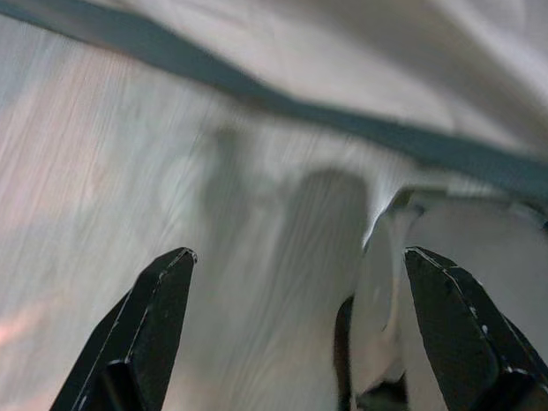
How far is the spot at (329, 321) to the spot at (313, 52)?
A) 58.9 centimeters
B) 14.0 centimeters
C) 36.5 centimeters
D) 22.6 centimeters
C
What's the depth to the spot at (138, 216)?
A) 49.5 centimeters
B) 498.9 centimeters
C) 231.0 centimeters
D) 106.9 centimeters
A
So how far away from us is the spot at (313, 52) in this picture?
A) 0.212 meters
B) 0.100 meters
A
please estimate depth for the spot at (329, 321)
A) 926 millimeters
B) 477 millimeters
B
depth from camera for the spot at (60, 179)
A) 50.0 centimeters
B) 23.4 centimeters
A
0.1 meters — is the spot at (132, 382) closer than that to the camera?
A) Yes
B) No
A
